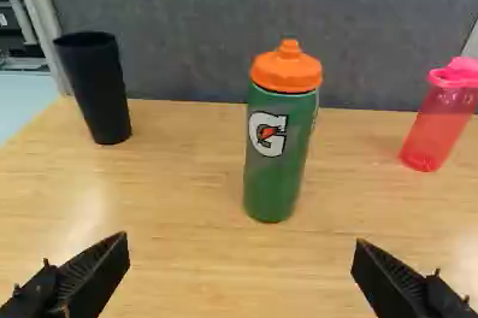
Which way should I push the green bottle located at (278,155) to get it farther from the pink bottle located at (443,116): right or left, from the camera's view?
left
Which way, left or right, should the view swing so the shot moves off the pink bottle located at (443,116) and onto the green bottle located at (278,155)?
left
